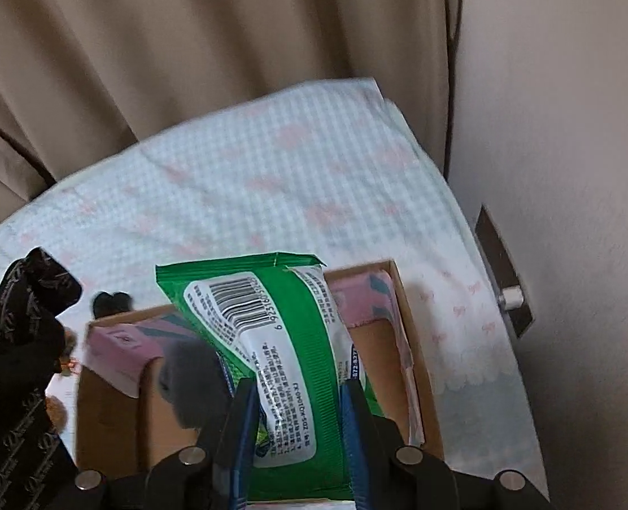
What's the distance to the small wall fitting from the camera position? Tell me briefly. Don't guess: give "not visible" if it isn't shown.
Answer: Maybe 56.8 cm.
